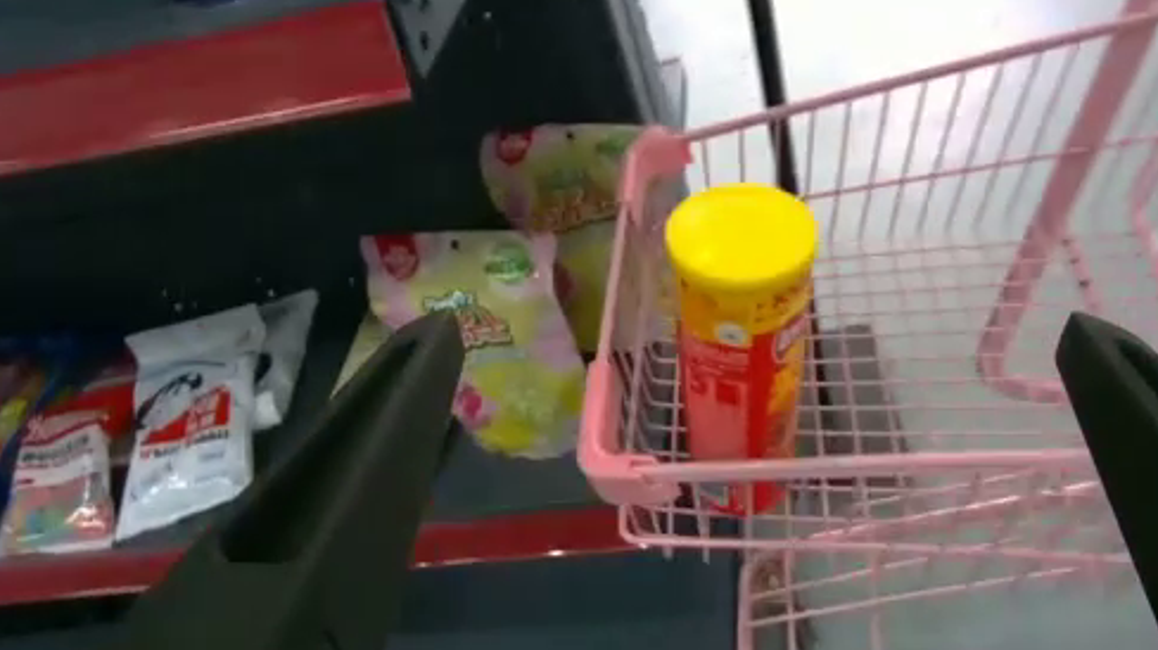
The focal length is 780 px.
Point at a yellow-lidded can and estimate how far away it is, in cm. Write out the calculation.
Pixel: (739, 236)
Opposite edges: (679, 322), (807, 322)
Span in the image = 807 − 679 = 128 px
Actual span ≈ 6.1 cm
Distance = focal length × actual span / span in the image = 780 × 6.1 / 128 = 37.2 cm
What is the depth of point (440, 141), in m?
0.716
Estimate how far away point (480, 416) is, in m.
0.652
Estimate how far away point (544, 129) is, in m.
0.676
